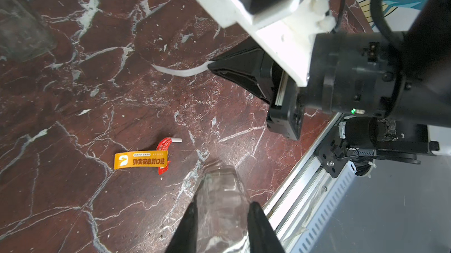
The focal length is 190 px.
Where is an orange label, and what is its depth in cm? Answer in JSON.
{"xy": [150, 157], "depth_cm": 27.1}
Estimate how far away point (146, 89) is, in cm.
29.0
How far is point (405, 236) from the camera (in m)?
0.457
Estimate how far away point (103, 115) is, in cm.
26.5
